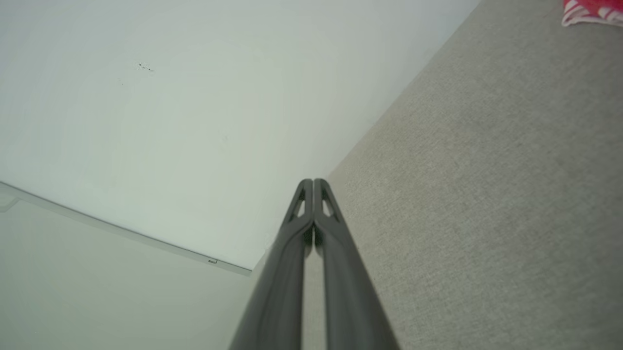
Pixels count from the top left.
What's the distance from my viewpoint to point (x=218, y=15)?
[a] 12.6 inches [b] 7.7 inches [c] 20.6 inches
c

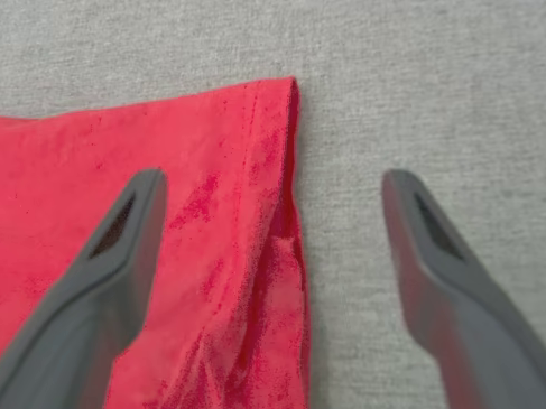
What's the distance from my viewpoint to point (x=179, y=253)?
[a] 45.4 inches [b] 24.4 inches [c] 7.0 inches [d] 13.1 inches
c

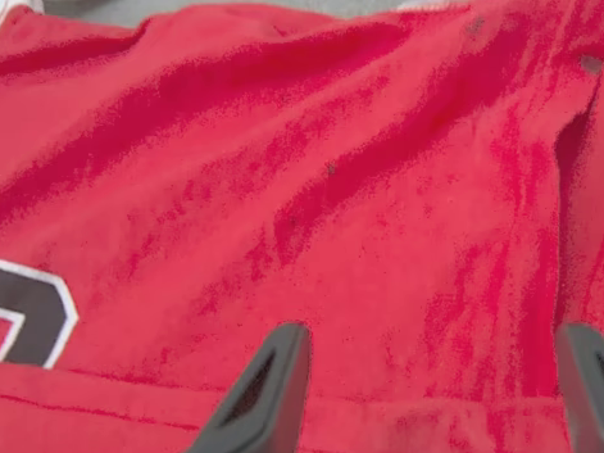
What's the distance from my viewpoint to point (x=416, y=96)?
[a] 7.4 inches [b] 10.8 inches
a

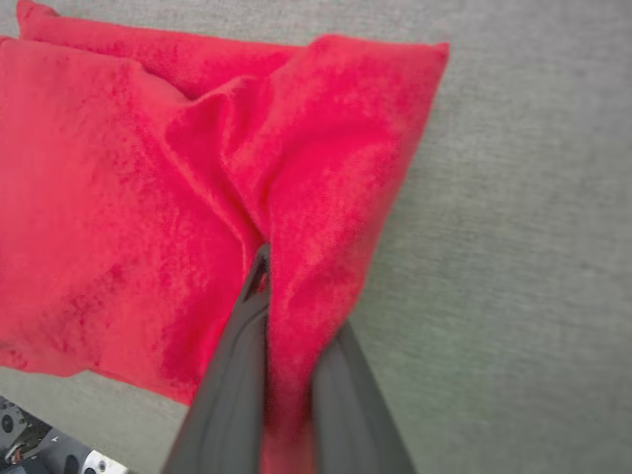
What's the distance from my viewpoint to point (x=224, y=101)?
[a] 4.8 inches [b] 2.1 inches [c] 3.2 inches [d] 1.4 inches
a

